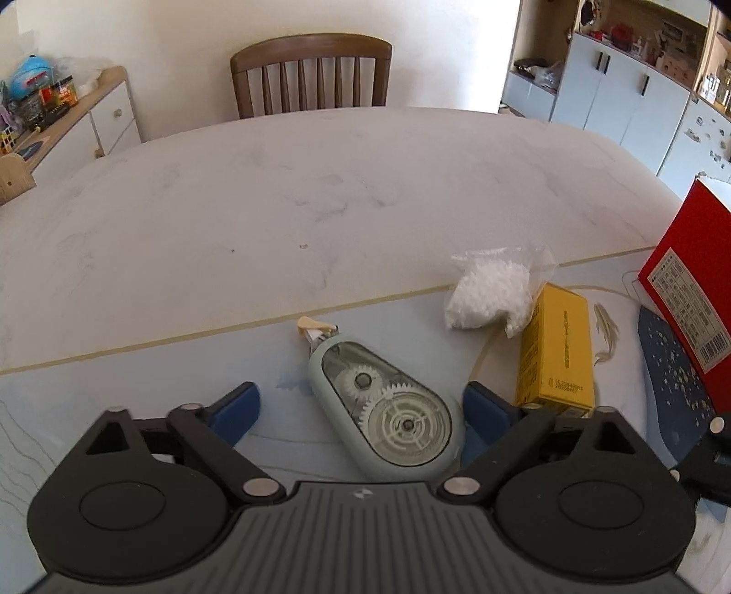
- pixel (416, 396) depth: 13.8 centimeters
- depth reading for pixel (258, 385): 16.1 centimeters
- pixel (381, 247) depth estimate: 22.5 centimeters
